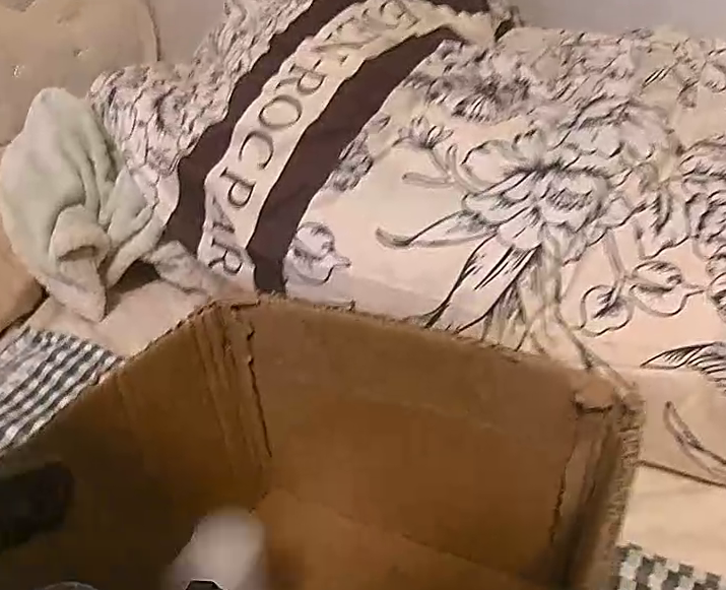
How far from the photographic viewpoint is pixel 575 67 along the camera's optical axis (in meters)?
0.61

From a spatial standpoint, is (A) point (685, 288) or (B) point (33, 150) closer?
(A) point (685, 288)

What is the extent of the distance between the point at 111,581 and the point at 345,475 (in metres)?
0.15

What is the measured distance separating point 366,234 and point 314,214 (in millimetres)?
45

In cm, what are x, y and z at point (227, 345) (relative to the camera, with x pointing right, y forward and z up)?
(-7.4, 33.8, -2.6)

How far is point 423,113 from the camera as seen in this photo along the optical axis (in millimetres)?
458

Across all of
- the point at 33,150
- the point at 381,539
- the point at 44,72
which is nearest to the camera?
the point at 381,539

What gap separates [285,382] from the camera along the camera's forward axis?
1.136 feet

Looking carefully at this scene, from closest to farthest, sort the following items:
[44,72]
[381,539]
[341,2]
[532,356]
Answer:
1. [532,356]
2. [381,539]
3. [341,2]
4. [44,72]

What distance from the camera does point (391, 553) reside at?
1.132ft

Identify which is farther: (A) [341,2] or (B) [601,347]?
(A) [341,2]

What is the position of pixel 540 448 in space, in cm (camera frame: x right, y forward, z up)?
(8.2, 27.6, -6.9)

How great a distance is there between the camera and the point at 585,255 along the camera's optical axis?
1.314 feet

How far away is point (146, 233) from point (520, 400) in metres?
0.47

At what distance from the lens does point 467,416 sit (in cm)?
29.0

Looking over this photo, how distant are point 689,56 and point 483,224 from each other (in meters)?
0.34

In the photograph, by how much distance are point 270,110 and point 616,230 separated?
0.27 metres

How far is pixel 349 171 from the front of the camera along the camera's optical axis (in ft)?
1.49

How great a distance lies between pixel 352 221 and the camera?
446 millimetres

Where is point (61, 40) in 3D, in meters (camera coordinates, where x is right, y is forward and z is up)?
(-0.708, 1.300, 0.647)

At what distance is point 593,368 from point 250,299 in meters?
0.22

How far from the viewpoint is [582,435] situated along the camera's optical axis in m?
0.26

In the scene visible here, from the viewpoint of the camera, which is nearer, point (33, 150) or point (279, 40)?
point (279, 40)
